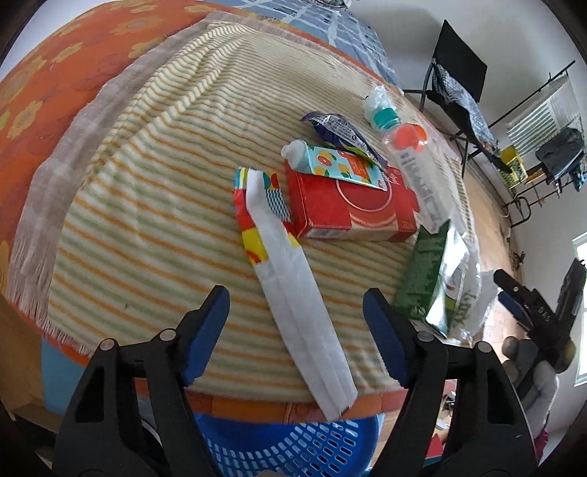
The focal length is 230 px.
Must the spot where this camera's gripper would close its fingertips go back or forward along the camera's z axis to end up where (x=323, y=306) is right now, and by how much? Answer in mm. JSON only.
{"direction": "forward", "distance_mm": 21}

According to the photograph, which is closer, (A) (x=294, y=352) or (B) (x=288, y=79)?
(A) (x=294, y=352)

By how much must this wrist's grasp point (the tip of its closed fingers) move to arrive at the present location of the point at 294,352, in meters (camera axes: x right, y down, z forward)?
(0.000, 0.049, 0.011)

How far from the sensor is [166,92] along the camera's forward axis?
0.511 feet

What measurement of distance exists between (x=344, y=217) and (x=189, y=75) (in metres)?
0.21

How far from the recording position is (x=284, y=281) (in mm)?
142

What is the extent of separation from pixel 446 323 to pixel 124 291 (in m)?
0.27

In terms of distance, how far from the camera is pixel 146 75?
155mm

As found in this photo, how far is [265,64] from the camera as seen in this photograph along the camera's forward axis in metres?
0.23

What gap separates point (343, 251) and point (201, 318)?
0.13m

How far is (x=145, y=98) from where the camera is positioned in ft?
0.47

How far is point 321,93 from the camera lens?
0.830 ft

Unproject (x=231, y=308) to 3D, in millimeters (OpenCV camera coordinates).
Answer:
(-41, 49, 136)

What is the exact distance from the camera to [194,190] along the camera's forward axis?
5.74 inches

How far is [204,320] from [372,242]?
0.543 feet

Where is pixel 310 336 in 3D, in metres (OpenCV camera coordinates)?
(0.011, 0.071, 0.142)

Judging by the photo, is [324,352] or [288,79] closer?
[324,352]

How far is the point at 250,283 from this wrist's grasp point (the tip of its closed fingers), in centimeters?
3.3

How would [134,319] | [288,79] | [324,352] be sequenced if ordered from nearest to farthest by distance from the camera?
[134,319] < [324,352] < [288,79]

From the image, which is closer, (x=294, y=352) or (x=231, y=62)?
(x=294, y=352)

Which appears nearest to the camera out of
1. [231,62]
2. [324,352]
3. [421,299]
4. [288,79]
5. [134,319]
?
[134,319]

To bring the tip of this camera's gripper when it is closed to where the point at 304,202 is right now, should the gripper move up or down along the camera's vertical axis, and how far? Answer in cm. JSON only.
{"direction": "up", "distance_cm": 5.5}

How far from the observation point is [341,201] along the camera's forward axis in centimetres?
16.8

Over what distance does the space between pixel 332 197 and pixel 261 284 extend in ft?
0.26

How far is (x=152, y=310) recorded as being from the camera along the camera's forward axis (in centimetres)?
11.3

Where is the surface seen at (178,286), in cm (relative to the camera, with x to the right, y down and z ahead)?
(-7.3, 3.4, 12.5)

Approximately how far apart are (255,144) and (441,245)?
19.0 cm
